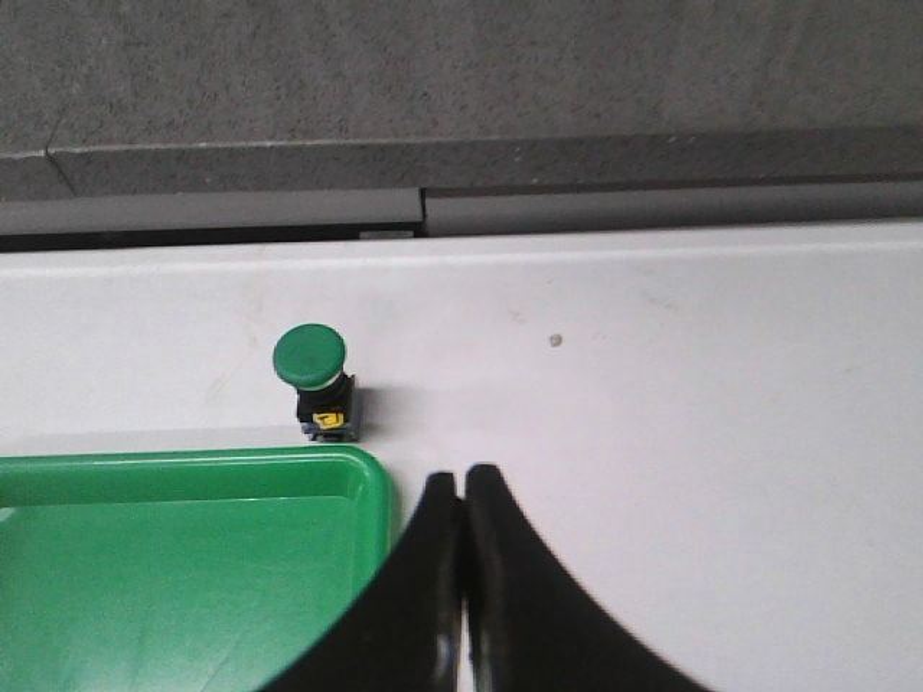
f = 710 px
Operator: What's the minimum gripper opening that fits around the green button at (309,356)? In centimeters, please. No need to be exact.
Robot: I'd estimate 4 centimeters.
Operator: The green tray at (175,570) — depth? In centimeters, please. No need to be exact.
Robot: Its depth is about 39 centimeters.
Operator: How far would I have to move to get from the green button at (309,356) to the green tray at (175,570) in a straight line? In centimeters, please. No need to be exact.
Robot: 14 centimeters
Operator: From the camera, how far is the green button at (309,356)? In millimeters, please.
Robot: Roughly 371 millimeters from the viewpoint.
